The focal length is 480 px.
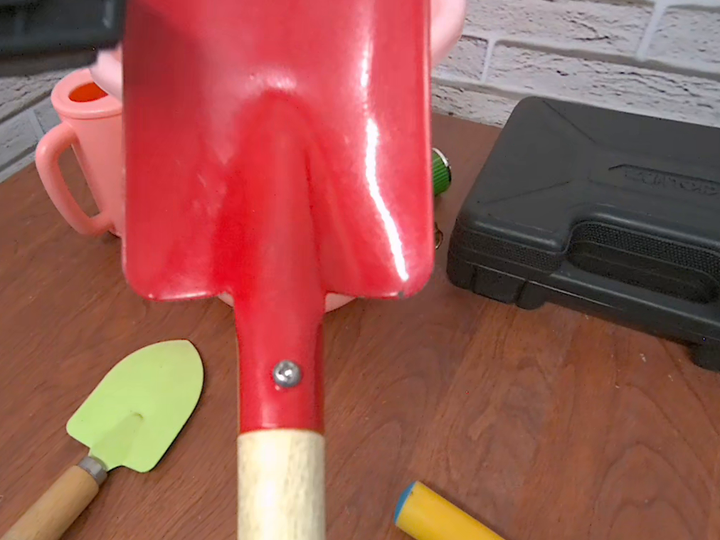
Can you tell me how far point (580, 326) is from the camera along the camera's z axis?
1.200 feet

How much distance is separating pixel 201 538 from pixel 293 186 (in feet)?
0.748

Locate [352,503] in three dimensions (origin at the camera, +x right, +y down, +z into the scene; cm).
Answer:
(-0.5, 12.7, 26.9)

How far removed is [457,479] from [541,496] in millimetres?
46

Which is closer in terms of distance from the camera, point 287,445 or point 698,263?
point 287,445

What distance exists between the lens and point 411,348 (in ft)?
1.147

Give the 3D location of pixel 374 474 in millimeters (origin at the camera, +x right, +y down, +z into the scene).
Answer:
(7, 116, 282)

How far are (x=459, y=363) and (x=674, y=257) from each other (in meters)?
0.147

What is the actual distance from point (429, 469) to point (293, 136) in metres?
0.230

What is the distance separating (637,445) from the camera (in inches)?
11.92

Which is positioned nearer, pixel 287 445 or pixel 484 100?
pixel 287 445

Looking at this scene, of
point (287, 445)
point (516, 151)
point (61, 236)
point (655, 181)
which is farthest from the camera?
point (61, 236)

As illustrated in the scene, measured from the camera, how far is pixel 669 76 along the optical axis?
0.517 metres

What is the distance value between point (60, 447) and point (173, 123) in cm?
27.7

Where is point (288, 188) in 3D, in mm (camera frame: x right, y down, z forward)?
(-17, -17, 109)

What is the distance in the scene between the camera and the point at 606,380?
33.4cm

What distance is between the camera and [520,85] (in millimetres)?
565

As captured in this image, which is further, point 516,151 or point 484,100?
point 484,100

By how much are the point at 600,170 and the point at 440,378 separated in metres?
0.183

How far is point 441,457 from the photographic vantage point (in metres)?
0.292

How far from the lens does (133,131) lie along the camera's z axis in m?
0.112

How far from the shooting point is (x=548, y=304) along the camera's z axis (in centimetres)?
37.9

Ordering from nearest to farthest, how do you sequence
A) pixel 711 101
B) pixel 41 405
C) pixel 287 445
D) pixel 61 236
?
pixel 287 445 < pixel 41 405 < pixel 61 236 < pixel 711 101
